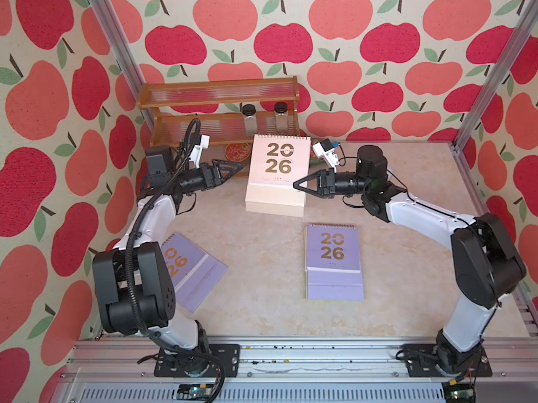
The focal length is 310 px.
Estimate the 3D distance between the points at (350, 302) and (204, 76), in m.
0.845
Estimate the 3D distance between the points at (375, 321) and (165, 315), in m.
0.566
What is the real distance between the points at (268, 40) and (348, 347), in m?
0.905
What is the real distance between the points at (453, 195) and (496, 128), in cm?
26.5
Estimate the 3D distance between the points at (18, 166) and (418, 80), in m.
1.114
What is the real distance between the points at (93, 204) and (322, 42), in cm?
81.5
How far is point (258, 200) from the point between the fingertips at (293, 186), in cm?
9.7
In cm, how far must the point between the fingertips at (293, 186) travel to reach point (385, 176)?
22.1
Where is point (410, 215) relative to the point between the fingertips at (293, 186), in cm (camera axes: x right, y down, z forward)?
23.3, 4.9, -15.9
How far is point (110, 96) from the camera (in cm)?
91.4
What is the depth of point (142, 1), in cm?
85.6
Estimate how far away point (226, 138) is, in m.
1.172
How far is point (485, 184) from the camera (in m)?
1.111
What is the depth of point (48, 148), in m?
0.678
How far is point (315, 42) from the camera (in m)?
0.969
